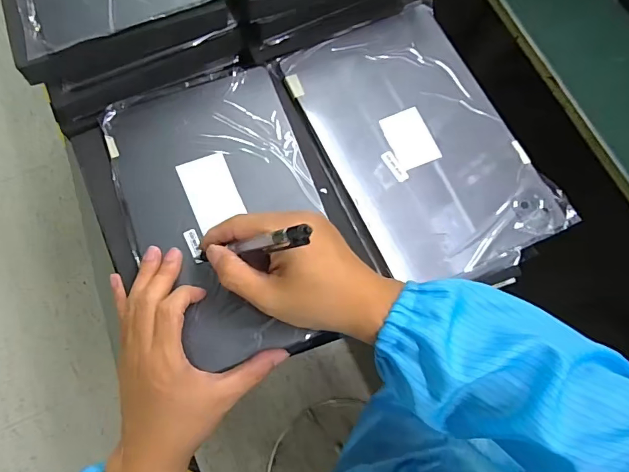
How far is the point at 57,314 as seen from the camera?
92.0 cm

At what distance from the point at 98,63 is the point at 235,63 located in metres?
0.13

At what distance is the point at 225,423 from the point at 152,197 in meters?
0.75

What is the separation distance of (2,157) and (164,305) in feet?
3.14

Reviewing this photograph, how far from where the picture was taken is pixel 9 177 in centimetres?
94.9

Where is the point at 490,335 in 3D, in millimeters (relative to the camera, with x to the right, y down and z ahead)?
(110, 64, 303)

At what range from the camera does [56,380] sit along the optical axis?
0.91 m

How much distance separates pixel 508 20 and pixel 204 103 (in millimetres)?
306

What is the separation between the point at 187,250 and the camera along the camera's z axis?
358mm

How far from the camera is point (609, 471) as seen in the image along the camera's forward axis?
0.899 feet

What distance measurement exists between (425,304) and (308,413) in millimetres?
770

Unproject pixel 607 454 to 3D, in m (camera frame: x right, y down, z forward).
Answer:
(0.160, 0.122, 0.274)

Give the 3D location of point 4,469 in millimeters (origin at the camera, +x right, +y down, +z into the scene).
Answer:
(-678, 511, 835)

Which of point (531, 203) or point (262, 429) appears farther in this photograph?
point (262, 429)

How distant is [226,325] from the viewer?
36.3cm

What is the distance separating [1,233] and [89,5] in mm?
861

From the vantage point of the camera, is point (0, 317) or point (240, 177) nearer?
point (240, 177)

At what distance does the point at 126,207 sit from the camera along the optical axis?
1.171 feet

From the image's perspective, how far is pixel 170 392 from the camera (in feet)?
1.01

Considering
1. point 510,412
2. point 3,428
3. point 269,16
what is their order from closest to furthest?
point 510,412, point 269,16, point 3,428

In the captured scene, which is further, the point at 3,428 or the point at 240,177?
the point at 3,428

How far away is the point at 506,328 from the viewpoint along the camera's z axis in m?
0.31

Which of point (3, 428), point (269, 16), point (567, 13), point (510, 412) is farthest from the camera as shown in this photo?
point (3, 428)
